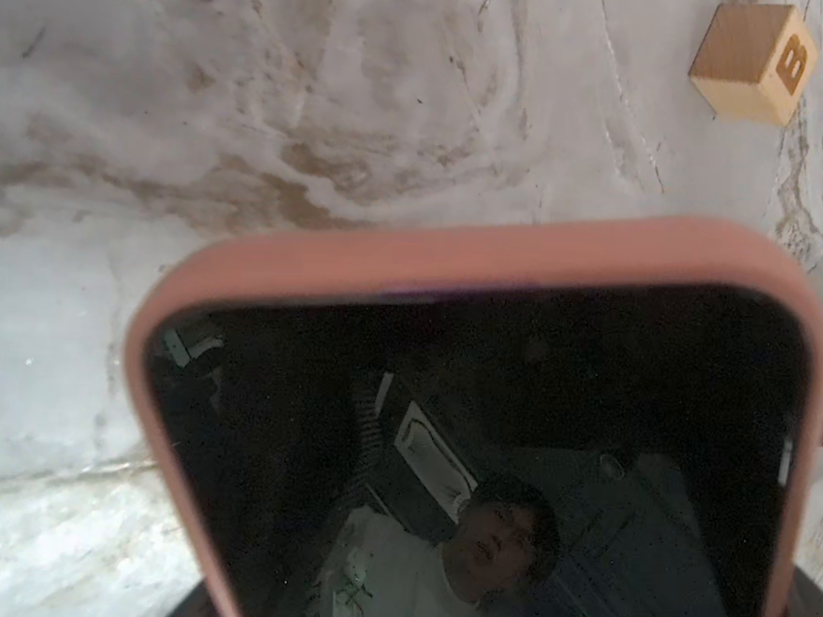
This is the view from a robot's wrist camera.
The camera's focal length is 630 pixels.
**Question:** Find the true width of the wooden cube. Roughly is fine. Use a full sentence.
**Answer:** From the image, the width of the wooden cube is estimated at 40 millimeters.

